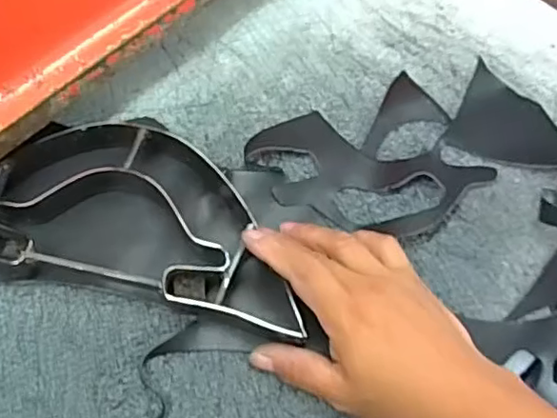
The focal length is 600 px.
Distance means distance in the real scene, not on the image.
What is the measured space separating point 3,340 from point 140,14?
0.778 ft

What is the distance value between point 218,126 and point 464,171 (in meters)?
0.178

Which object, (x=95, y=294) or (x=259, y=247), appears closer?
(x=259, y=247)

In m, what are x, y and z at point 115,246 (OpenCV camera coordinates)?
(-0.114, 0.026, 0.408)

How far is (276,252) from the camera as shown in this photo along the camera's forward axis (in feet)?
1.156

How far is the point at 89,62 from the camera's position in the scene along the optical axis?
15.25 inches

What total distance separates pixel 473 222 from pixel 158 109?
24.1cm

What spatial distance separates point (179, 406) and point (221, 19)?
1.006 ft

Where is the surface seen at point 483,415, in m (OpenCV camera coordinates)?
(0.103, 0.106, 0.329)

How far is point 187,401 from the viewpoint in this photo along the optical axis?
371 mm

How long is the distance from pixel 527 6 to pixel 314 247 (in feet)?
0.926

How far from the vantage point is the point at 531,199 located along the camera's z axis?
1.442 ft

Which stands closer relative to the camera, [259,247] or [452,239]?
[259,247]

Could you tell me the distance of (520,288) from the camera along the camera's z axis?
415 mm

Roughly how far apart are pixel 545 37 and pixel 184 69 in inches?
11.14

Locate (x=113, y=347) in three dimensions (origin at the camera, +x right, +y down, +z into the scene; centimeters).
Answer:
(-10.7, 8.9, 38.1)

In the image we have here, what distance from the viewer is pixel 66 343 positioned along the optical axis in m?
0.380

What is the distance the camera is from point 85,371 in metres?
0.373

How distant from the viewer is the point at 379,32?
499 mm

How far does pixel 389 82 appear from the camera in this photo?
1.563 ft
